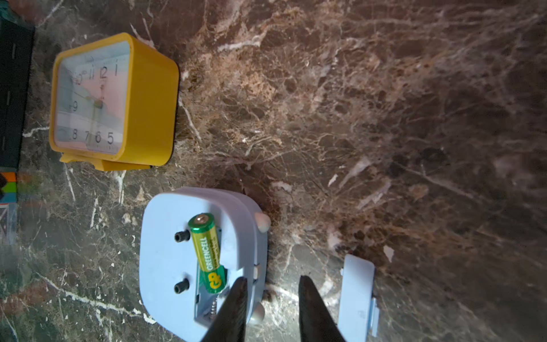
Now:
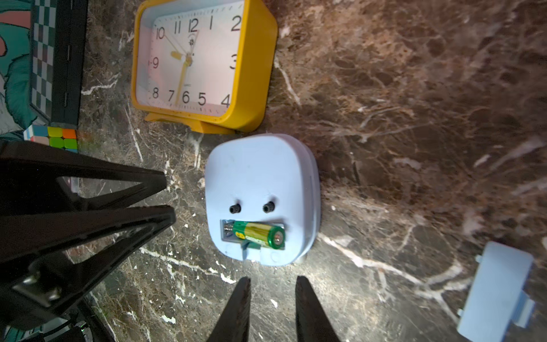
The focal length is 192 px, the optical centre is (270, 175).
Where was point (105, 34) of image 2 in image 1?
[45, 79]
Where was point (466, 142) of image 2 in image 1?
[320, 164]
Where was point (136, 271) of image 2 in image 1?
[67, 322]
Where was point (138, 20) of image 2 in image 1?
[56, 69]
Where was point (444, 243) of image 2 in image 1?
[317, 260]
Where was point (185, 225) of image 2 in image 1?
[112, 264]
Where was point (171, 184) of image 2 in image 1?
[99, 222]
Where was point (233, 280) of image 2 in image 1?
[154, 320]
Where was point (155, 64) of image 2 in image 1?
[75, 107]
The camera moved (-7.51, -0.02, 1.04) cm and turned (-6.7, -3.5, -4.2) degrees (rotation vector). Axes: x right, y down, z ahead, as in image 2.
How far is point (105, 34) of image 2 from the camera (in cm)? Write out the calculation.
Same point in image 1: (45, 79)
Lens distortion: small, but non-square pixels can throw off triangulation
Estimated depth ≈ 30.6 cm
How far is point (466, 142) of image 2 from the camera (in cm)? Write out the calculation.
Same point in image 1: (320, 164)
Lens distortion: small
Without the rotation = (320, 164) rotated by (6.7, 3.5, 4.2) degrees = (335, 145)
Parallax in x = 335 - 466 = -131 px
Pixels from centre = 335 - 270 = 65 px
Depth = (focal length · move right - pixels from centre · move ahead) / parallax = (192 · (-7.51) - 65 · 1.04) / (-131) = (-1441.92 - 67.6) / (-131) = -1509.52 / (-131) = 11.5 cm
